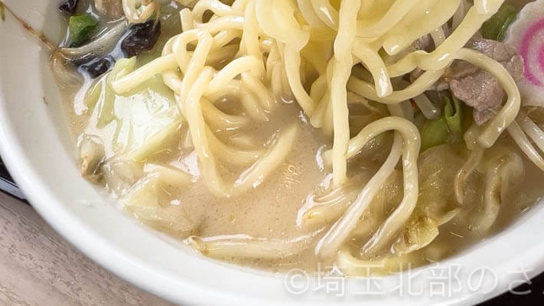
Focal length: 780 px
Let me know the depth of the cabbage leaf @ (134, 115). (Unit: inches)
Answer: It's roughly 9.6 inches from the lens.
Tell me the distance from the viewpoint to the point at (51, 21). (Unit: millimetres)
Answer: Estimated at 258 millimetres.
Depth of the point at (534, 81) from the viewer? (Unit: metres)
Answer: The depth is 0.242 metres.
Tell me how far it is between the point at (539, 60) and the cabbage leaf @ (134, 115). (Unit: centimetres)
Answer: Straight line: 12.8 centimetres.
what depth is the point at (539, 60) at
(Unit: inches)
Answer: Approximately 9.7 inches.
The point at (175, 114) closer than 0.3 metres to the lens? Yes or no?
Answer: Yes
